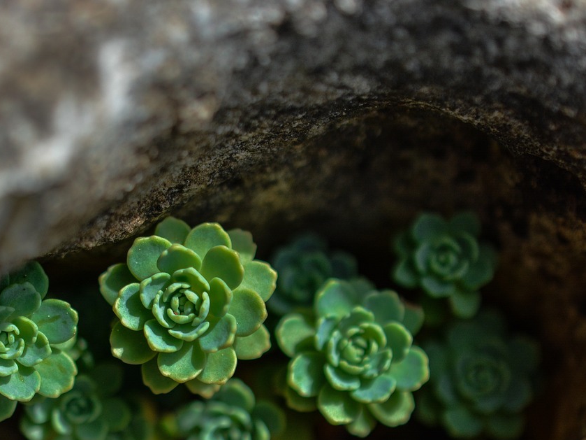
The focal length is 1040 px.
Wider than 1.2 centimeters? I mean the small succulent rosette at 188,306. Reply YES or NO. YES
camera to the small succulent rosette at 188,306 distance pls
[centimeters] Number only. 17.1
